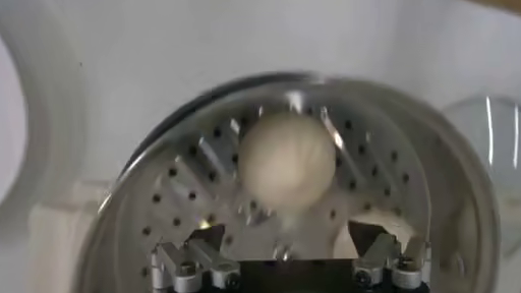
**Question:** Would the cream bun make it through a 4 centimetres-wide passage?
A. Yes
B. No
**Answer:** B. No

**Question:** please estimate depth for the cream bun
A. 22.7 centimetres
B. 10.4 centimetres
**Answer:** A. 22.7 centimetres

